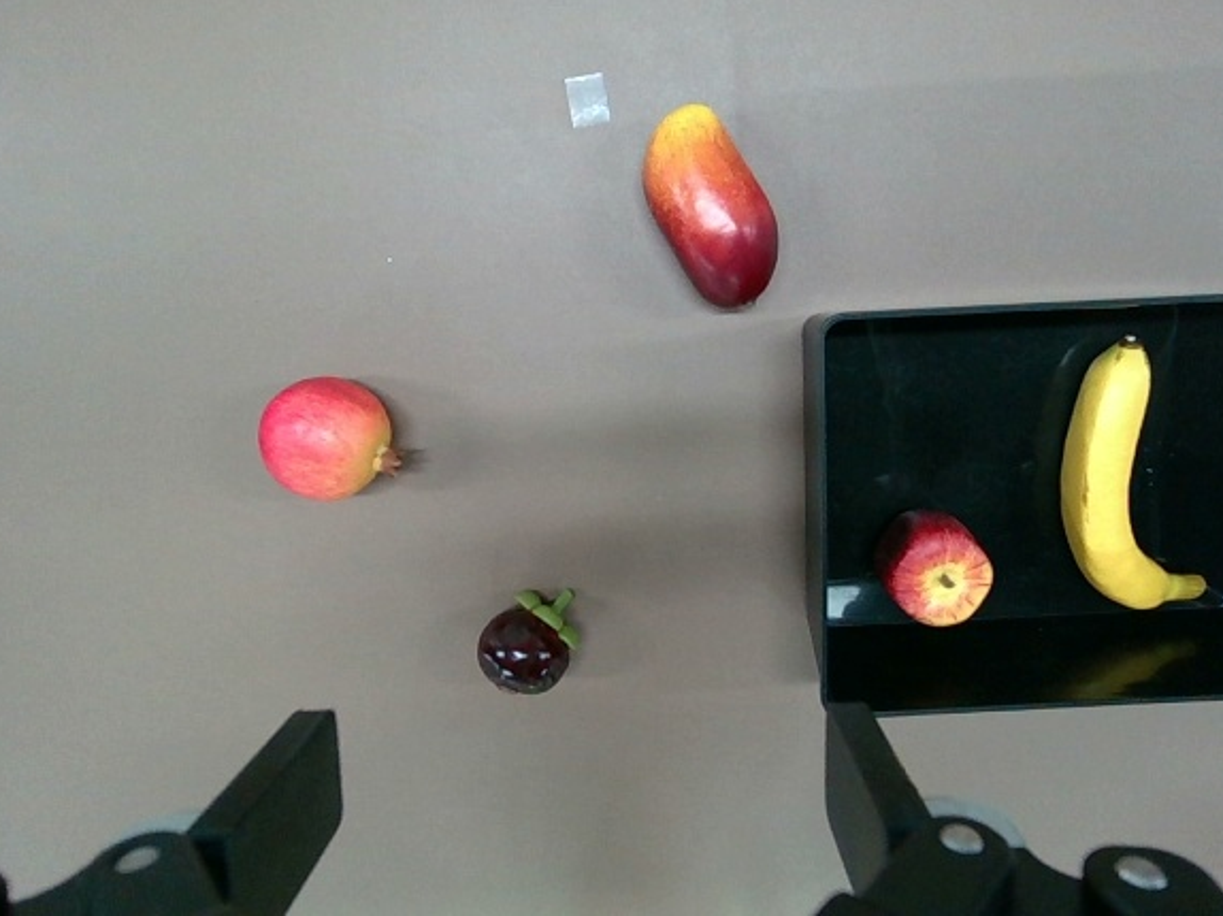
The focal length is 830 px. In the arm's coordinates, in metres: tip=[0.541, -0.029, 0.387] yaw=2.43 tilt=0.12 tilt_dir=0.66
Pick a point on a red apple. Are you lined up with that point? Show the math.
Red apple: pixel (934, 565)
Spot straight below the gripper: (637, 384)
Error right in the picture ≈ 0.181 m
Error up in the picture ≈ -0.106 m
Picture right, in the arm's axes = (cos(yaw), sin(yaw)) = (cos(2.43), sin(2.43)) = (-0.757, 0.653)
Picture up, in the arm's axes = (-sin(yaw), cos(yaw)) = (-0.653, -0.757)
Move = error right × picture right + error up × picture up = 0.181 × (-0.757, 0.653) + (-0.106) × (-0.653, -0.757) = (-0.068, 0.198) m
New position = tip + move = (0.541, -0.029) + (-0.068, 0.198) = (0.473, 0.169) m
Length of the move = √((-0.068)² + 0.198²) = 0.209 m
Lined up (within 0.02 m)? 0.209 ≥ 0.02, so no
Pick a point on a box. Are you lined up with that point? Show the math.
Box: pixel (938, 405)
Spot straight below the gripper: (637, 384)
Error right in the picture ≈ 0.199 m
Error up in the picture ≈ -0.018 m
Picture right, in the arm's axes = (cos(yaw), sin(yaw)) = (cos(2.43), sin(2.43)) = (-0.757, 0.653)
Picture up, in the arm's axes = (-sin(yaw), cos(yaw)) = (-0.653, -0.757)
Move = error right × picture right + error up × picture up = 0.199 × (-0.757, 0.653) + (-0.018) × (-0.653, -0.757) = (-0.139, 0.144) m
New position = tip + move = (0.541, -0.029) + (-0.139, 0.144) = (0.402, 0.115) m
Length of the move = √((-0.139)² + 0.144²) = 0.200 m
Lined up (within 0.02 m)? 0.200 ≥ 0.02, so no
